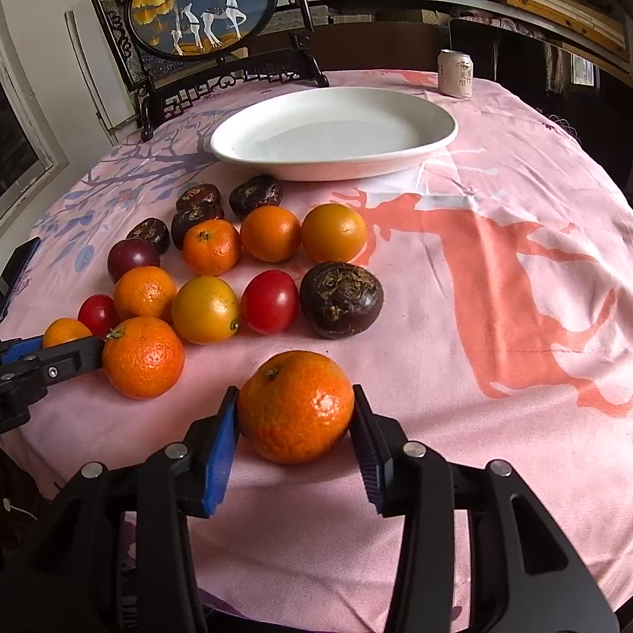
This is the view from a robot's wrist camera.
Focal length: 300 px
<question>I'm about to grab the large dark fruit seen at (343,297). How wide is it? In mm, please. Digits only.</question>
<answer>40</answer>
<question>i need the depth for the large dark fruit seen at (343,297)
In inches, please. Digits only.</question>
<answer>5.4</answer>
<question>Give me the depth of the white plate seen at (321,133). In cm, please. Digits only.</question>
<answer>28.5</answer>
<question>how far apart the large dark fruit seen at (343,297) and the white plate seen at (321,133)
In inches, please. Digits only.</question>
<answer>9.6</answer>
